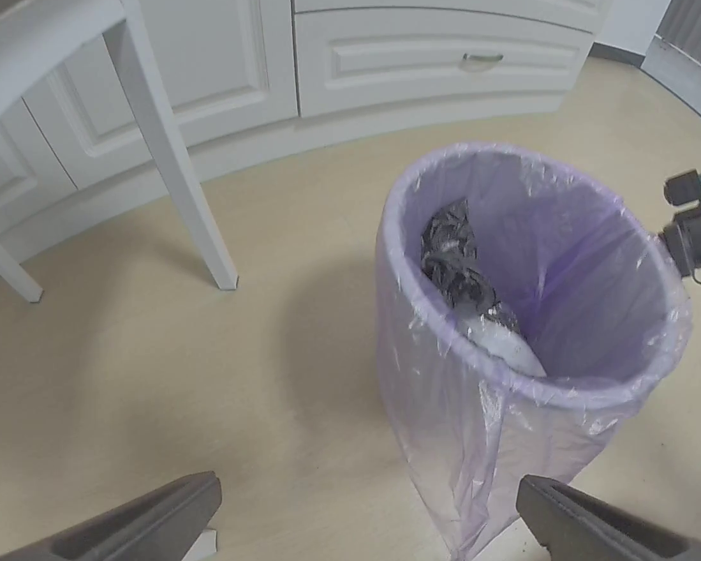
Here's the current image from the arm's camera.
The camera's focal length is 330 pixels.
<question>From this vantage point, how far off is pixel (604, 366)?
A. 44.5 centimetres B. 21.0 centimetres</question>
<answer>B</answer>
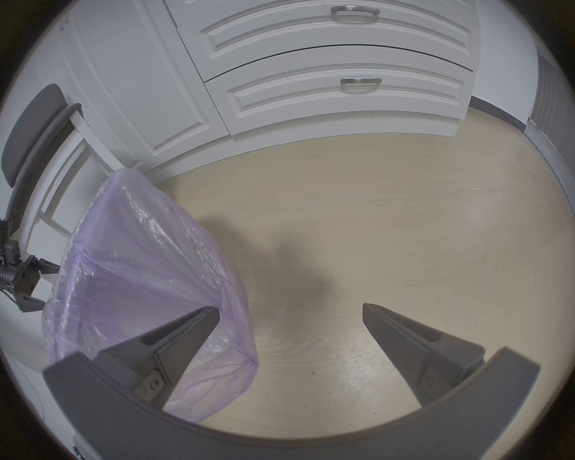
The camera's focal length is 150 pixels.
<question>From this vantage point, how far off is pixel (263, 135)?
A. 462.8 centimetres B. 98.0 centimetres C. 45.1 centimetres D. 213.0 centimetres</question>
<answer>C</answer>
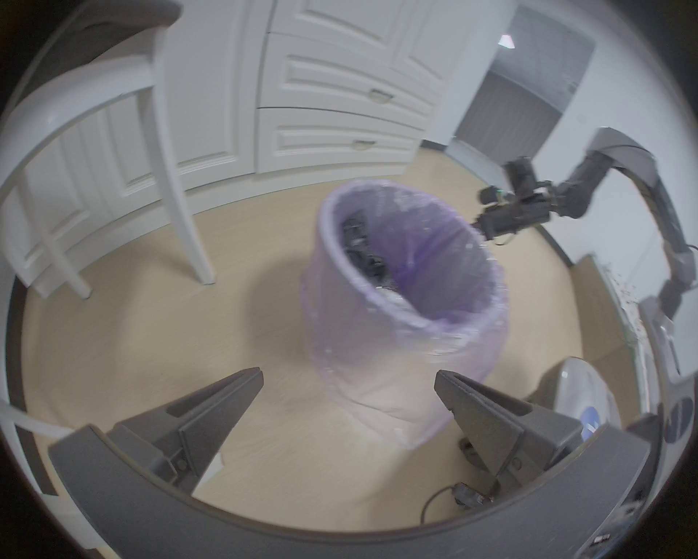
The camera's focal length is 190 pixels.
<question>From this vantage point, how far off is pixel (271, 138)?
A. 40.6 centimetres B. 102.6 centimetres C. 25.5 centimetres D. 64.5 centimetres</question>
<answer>A</answer>
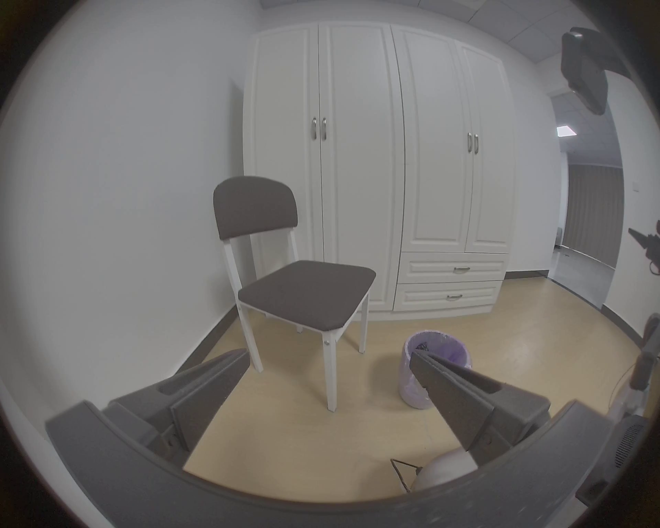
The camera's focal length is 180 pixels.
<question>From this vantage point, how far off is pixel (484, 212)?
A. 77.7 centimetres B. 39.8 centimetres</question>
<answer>A</answer>
